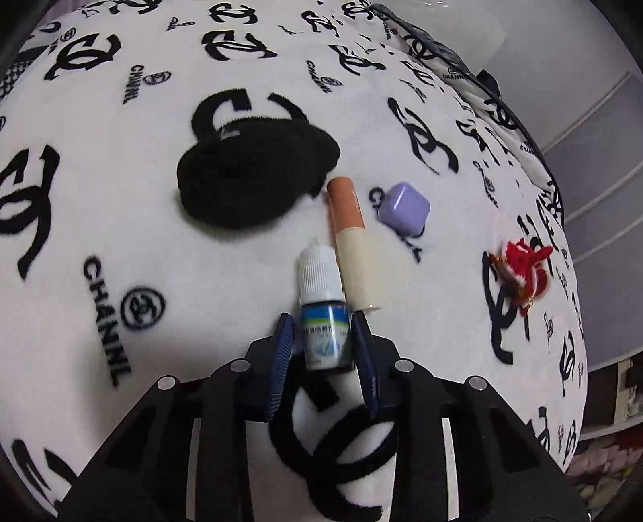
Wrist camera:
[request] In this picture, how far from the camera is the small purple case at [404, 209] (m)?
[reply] 0.155 m.
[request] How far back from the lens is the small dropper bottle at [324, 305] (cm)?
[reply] 11.1 cm.
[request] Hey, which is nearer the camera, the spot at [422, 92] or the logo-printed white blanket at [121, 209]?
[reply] The logo-printed white blanket at [121, 209].
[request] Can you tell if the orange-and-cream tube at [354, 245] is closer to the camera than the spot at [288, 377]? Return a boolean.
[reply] False
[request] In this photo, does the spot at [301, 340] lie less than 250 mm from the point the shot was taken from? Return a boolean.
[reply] True
